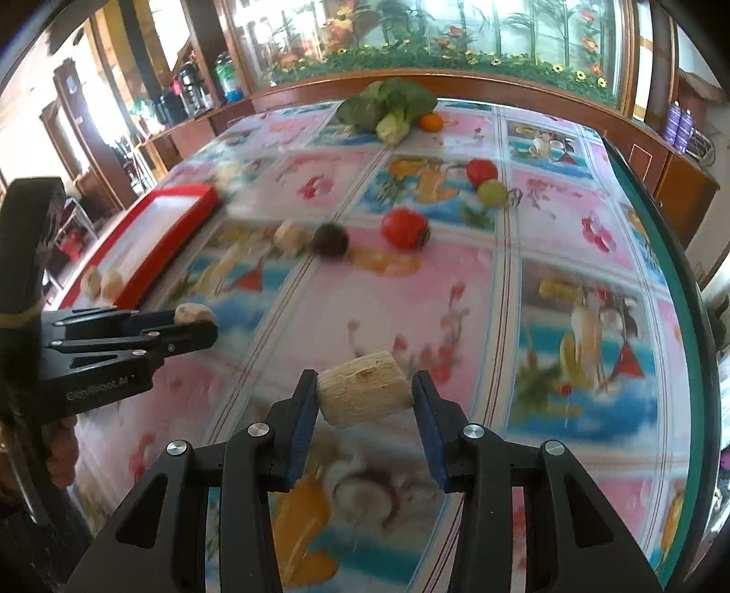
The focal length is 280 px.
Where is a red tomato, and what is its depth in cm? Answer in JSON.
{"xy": [404, 227], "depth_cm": 18.4}
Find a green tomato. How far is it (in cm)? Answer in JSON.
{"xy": [492, 192], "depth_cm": 20.6}
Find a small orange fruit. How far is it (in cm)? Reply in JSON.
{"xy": [432, 122], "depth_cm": 31.4}
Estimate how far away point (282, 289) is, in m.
0.198
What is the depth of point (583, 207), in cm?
20.9
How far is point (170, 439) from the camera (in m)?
0.139
